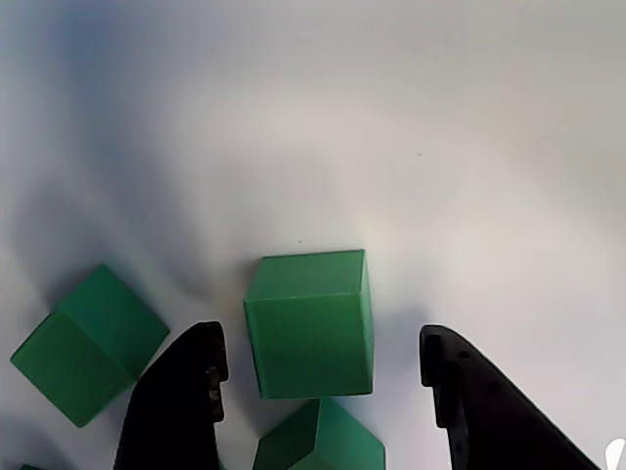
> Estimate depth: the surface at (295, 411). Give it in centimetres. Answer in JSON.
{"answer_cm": 11.7}
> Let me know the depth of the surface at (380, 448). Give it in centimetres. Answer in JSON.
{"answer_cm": 11.6}
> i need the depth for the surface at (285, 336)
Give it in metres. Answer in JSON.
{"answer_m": 0.091}
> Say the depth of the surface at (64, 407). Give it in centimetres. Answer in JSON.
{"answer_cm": 9.0}
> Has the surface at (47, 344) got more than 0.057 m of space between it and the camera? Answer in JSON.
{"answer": true}
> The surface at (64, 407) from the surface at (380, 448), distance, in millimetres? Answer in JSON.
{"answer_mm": 72}
